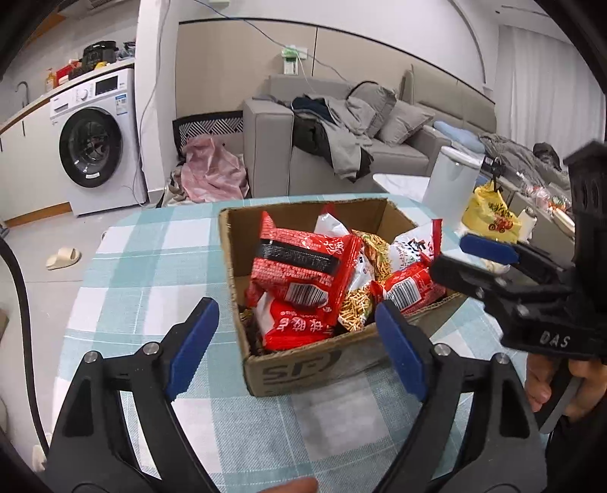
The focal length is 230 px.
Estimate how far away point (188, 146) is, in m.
1.491
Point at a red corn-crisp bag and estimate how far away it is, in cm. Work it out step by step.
Location: (304, 269)
Edge pixels: (255, 258), (347, 282)
Apparent size = √((347 - 255)² + (282 - 258)²) = 95 px
True size ≈ 6.4 cm
Distance from the camera = focal length × true size / apparent size = 230 × 6.4 / 95 = 15.5 cm
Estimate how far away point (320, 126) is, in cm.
110.0
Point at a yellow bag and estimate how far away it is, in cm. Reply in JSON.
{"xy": [488, 216], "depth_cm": 56.9}
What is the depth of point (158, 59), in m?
0.788
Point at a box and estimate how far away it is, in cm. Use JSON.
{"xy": [340, 357], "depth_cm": 13.7}
